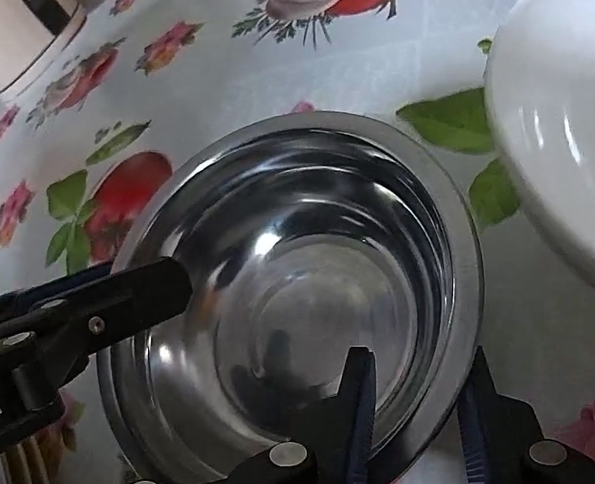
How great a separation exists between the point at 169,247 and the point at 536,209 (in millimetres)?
130

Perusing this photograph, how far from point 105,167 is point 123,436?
0.604 ft

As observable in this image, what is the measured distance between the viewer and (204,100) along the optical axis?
0.26 meters

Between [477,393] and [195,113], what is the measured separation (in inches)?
8.47

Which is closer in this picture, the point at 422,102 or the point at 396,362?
the point at 396,362

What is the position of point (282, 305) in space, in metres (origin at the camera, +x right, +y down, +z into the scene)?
(-0.006, 0.022, 0.164)

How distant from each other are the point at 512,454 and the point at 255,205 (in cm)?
11.8

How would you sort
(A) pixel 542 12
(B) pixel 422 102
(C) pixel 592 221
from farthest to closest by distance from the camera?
(B) pixel 422 102 > (A) pixel 542 12 > (C) pixel 592 221

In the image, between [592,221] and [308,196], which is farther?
[308,196]

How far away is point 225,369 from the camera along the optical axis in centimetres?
16.1

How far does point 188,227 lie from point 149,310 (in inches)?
1.64

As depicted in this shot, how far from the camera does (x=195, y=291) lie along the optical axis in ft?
0.56

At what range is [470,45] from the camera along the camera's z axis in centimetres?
19.4

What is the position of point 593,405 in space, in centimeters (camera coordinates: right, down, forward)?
(8.2, 4.8, 11.2)

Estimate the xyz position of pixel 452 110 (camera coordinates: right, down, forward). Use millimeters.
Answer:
(61, -54, 181)

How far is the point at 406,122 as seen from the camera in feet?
0.62

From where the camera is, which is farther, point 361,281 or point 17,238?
point 17,238

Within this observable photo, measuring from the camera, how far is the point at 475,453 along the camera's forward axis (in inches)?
3.26

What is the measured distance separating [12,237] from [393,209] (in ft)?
0.94

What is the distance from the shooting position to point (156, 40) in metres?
0.33

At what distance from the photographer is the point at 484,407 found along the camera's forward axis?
88 mm

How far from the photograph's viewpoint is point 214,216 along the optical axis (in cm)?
17.0

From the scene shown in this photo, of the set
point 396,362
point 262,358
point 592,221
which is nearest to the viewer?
point 592,221
